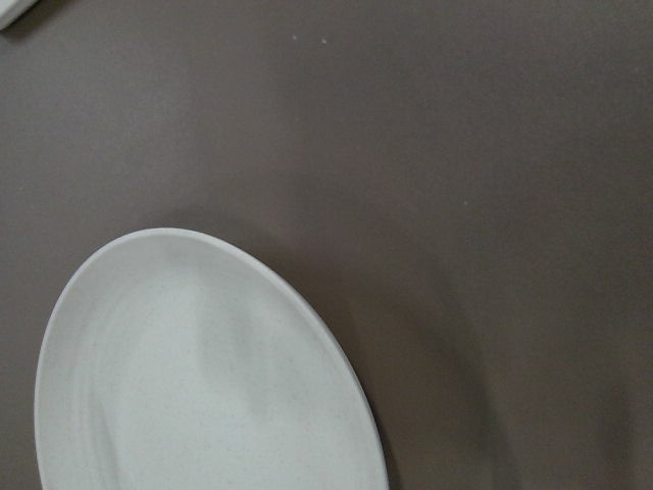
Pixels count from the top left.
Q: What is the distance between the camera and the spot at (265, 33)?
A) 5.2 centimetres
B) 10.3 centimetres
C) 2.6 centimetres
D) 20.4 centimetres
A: D
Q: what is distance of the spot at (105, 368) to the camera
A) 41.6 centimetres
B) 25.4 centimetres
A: B
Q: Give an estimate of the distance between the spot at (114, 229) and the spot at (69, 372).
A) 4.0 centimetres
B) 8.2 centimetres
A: B
